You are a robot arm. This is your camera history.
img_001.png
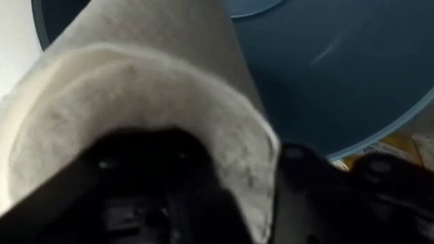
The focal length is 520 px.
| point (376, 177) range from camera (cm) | 13.1 |
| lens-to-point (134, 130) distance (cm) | 12.7 |
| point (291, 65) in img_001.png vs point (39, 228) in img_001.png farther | point (291, 65) in img_001.png |
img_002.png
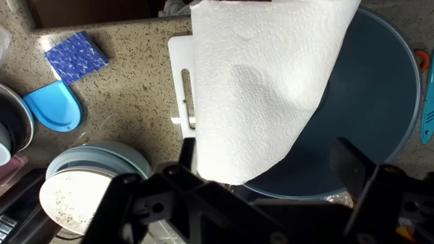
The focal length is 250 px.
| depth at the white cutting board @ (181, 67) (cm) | 46.3 |
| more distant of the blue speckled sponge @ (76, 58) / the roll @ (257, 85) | blue speckled sponge |
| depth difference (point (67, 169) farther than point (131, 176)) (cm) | 30.6 |
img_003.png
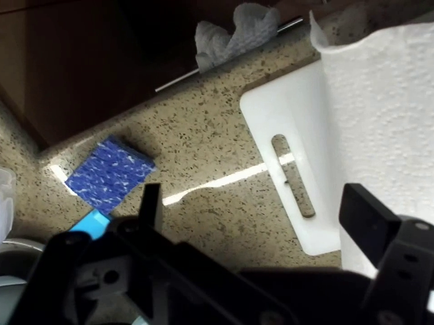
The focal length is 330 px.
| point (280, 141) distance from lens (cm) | 37.9 |
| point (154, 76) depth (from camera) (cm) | 74.8 |
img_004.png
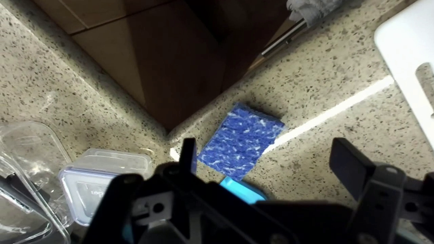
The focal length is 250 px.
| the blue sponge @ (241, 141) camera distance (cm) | 29.6 |
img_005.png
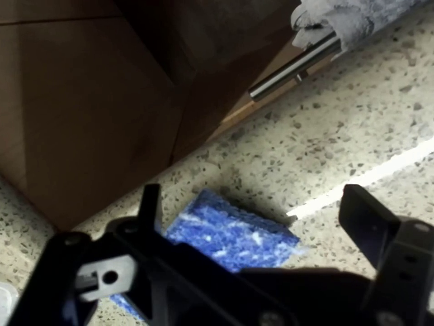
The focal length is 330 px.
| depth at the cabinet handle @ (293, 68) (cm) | 24.1 |
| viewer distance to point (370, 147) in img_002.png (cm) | 39.4 |
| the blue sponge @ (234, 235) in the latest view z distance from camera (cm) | 16.9 |
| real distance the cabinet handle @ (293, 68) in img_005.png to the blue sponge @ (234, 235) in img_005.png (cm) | 13.5 |
